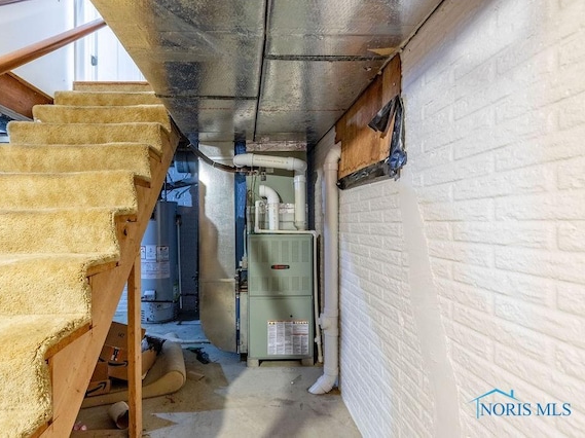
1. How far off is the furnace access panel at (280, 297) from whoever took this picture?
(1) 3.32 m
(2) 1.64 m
1
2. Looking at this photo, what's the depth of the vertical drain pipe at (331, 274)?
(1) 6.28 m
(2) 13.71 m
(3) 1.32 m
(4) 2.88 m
4
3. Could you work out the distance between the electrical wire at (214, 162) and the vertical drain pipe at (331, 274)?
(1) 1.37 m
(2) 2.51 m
1
